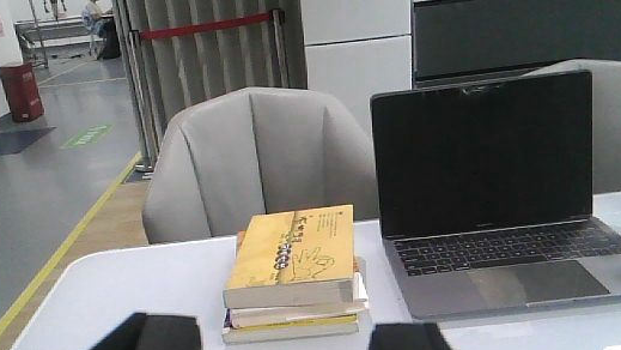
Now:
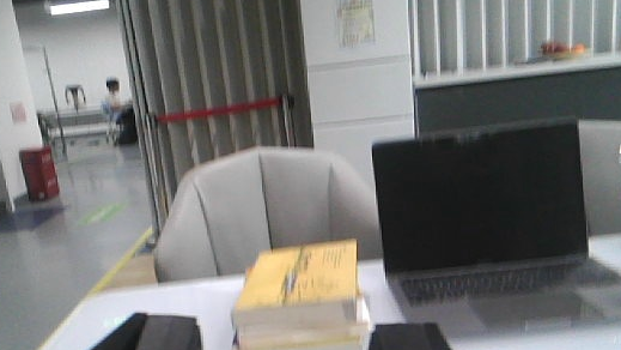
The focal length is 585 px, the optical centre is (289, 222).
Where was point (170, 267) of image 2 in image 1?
[159, 219]
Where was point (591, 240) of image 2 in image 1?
[596, 198]
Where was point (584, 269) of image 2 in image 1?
[588, 233]
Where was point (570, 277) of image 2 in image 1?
[573, 243]
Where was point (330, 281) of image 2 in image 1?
[326, 253]
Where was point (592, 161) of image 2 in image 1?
[600, 104]
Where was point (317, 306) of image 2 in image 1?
[313, 284]
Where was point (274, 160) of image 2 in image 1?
[266, 101]
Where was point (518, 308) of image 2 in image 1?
[520, 280]
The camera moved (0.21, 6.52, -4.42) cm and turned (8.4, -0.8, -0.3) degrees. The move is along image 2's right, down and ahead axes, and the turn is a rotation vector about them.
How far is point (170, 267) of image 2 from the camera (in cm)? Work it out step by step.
In image 1: (159, 219)
Lens distortion: small
Corrected for the turn = (159, 219) rotated by (-8.4, 0.8, 0.3) degrees = (166, 305)
Disparity in y = 305 - 267 = 38 px
Pixels from centre = 305 - 222 = 83 px
Depth = (focal length × move down - pixels from centre × move ahead) / disparity = (585 × 6.52 - 83 × (-4.42)) / 38 = (3814.2 - (-366.86)) / 38 = 4181.06 / 38 = 110.0 cm
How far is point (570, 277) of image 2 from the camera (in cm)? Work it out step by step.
In image 1: (573, 243)
Lens distortion: small
Corrected for the turn = (573, 243) rotated by (-8.4, 0.8, 0.3) degrees = (588, 332)
Disparity in y = 332 - 277 = 55 px
Pixels from centre = 332 - 222 = 110 px
Depth = (focal length × move down - pixels from centre × move ahead) / disparity = (585 × 6.52 - 110 × (-4.42)) / 55 = (3814.2 - (-486.2)) / 55 = 4300.4 / 55 = 78.2 cm
